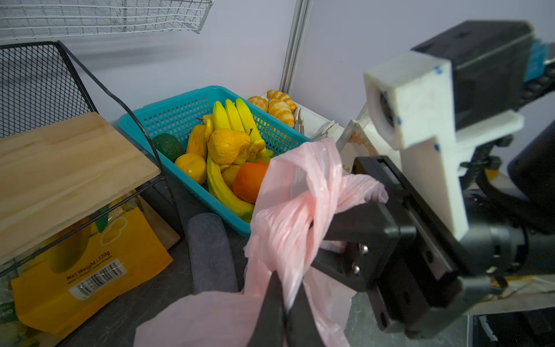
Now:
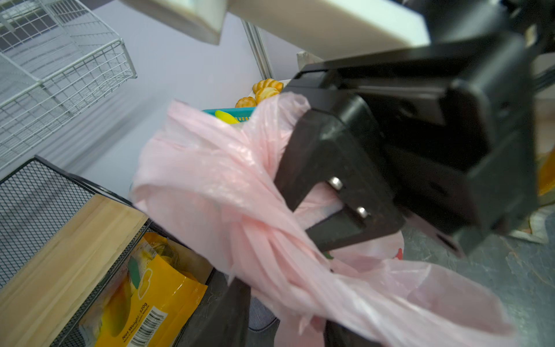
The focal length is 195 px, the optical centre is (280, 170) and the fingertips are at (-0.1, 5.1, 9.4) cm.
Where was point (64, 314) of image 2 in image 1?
[40, 234]
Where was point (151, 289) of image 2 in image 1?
[120, 240]
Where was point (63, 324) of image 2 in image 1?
[35, 242]
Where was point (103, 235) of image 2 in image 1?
[102, 167]
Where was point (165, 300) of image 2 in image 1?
[130, 257]
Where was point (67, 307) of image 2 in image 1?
[47, 227]
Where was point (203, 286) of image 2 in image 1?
[169, 258]
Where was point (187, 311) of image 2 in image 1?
[143, 276]
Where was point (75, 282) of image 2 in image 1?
[60, 202]
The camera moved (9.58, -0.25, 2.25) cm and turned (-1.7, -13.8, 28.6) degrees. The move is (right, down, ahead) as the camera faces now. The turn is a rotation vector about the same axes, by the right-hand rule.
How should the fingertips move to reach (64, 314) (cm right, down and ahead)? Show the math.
Same point in image 1: (40, 234)
Lens distortion: small
With the camera's turn undone = (40, 234) rotated by (1.7, 13.8, -28.6) degrees = (176, 292)
Shift in x = 176 - 64 = 112 px
Pixels from centre = 176 - 280 = -104 px
Depth = (focal length × move right - pixels from centre × move ahead) / shift = (195 × 9.58 - (-104) × 2.25) / 112 = (1868.1 - (-234)) / 112 = 2102.1 / 112 = 18.8 cm
Right of the camera ≈ -21.0 cm
Down from the camera ≈ 13.0 cm
Offset = (right, down, depth) - fingertips = (-21.0, 13.0, 18.8) - (-0.1, 5.1, 9.4) = (-20.9, 7.9, 9.4) cm
Between the fingers? no
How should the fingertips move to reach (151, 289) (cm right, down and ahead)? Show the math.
Same point in image 1: (120, 240)
Lens distortion: small
With the camera's turn undone = (120, 240) rotated by (1.7, 13.8, -28.6) degrees = (228, 274)
Shift in x = 228 - 151 = 77 px
Pixels from centre = 228 - 280 = -52 px
Depth = (focal length × move right - pixels from centre × move ahead) / shift = (195 × 9.58 - (-52) × 2.25) / 77 = (1868.1 - (-117)) / 77 = 1985.1 / 77 = 25.8 cm
Right of the camera ≈ -17.1 cm
Down from the camera ≈ 14.7 cm
Offset = (right, down, depth) - fingertips = (-17.1, 14.7, 25.8) - (-0.1, 5.1, 9.4) = (-17.0, 9.6, 16.4) cm
Between the fingers? no
